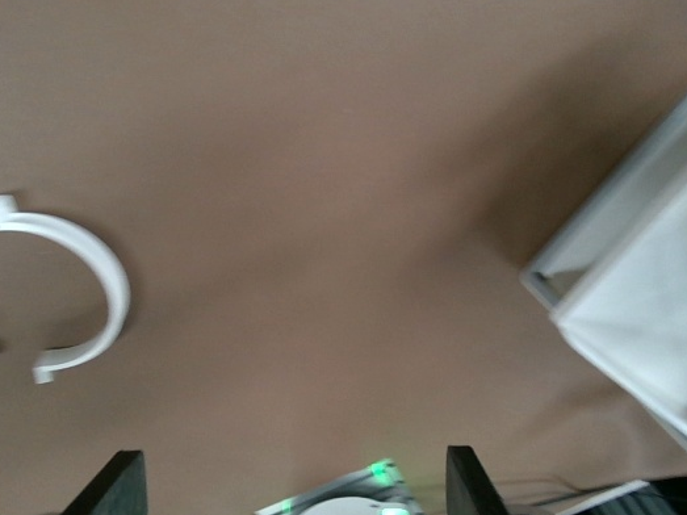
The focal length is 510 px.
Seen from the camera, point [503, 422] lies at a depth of 653 millimetres.
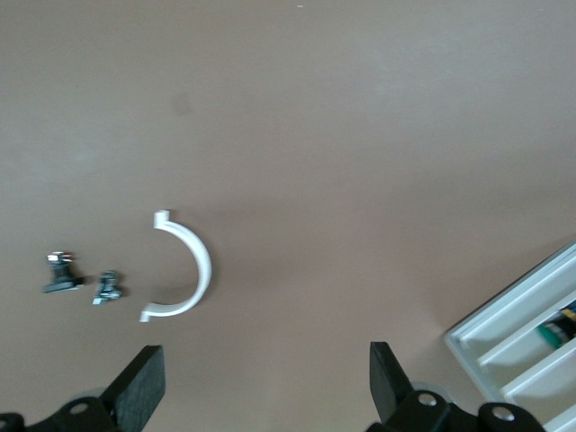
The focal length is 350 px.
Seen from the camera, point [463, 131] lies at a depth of 505 millimetres.
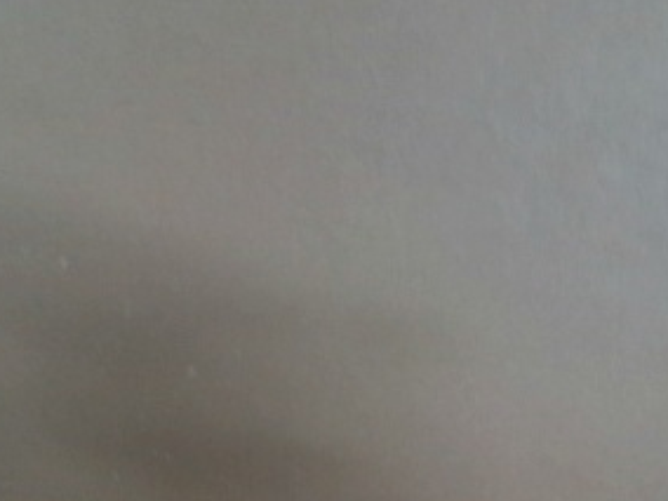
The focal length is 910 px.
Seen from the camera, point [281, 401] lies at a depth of 348 millimetres.
